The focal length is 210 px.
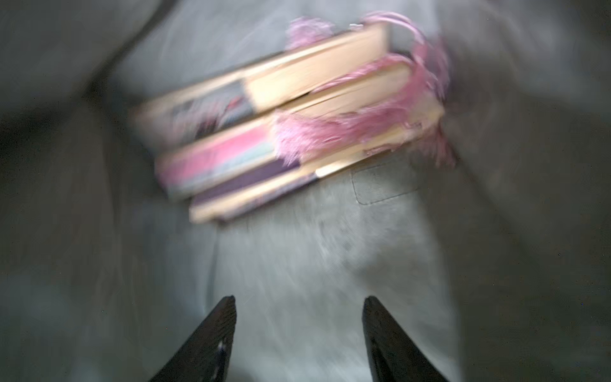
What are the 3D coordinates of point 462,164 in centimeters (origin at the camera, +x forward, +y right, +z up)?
(16.5, 12.5, 1.7)

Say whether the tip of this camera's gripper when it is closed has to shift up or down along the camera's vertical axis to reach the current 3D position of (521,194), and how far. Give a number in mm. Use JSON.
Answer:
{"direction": "up", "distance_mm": 47}

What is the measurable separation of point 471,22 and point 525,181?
11.9 cm

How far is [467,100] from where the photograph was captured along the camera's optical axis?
165mm

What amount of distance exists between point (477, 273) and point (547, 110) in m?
0.12

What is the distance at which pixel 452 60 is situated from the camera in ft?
0.55

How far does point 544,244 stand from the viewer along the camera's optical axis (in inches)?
5.82

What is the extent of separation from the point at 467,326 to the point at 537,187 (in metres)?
0.11

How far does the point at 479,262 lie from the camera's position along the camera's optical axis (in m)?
0.16

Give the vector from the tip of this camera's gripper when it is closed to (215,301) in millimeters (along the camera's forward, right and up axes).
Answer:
(114, -83, -52)

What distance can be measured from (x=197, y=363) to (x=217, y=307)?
0.02m

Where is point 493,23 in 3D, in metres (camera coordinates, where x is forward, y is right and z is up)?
(0.160, 0.145, 0.116)

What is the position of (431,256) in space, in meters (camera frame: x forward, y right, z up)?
(0.171, 0.105, -0.051)

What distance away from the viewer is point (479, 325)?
159 millimetres

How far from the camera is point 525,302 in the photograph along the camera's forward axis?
0.15m

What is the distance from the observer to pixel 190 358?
0.06 metres

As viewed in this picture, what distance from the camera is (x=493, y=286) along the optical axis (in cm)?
15.7

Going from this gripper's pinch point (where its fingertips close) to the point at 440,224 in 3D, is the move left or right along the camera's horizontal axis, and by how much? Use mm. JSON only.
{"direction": "right", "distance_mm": 111}

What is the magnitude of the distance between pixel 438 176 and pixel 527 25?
0.377 feet

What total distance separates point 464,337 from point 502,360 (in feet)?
0.08

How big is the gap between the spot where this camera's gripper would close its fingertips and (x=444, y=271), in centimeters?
13.4

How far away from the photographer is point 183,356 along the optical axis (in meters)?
0.06
